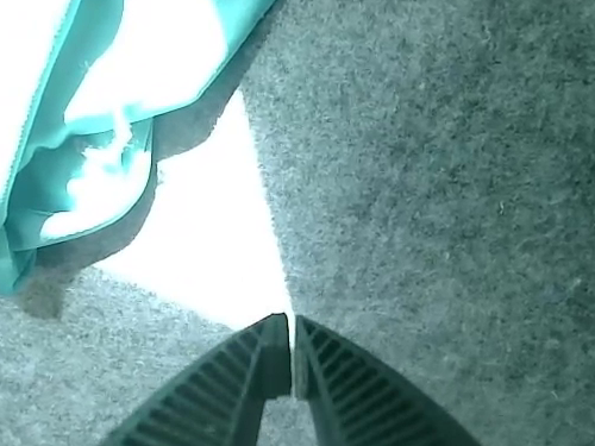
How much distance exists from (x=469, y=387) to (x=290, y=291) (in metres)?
0.088

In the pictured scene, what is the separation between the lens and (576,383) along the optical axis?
0.225 metres

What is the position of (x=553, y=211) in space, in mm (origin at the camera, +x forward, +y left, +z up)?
(215, -104, 5)

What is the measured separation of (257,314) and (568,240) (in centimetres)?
13.3

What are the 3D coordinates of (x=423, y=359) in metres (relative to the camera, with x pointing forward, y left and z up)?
(0.227, -0.054, -0.059)

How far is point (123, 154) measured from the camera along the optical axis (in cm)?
21.3

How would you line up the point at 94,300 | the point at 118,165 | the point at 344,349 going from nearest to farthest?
the point at 344,349, the point at 118,165, the point at 94,300

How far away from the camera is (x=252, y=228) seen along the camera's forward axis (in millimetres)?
225

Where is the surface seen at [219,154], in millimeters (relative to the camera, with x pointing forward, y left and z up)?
(222, 32, 28)

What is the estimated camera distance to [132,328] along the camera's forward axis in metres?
0.236

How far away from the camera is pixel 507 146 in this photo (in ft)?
0.698

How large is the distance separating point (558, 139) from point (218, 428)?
0.593 feet

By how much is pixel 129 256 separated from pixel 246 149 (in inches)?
2.68

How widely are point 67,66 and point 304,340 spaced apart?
125 mm

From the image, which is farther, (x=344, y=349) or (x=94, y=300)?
(x=94, y=300)

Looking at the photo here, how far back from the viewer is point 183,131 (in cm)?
22.2

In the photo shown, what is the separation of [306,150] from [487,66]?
7.8cm

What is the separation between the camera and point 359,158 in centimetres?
21.7

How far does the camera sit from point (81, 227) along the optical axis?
0.212m

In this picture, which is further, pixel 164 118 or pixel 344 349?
pixel 164 118

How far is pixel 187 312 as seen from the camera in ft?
0.763

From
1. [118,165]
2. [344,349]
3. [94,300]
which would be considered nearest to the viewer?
[344,349]
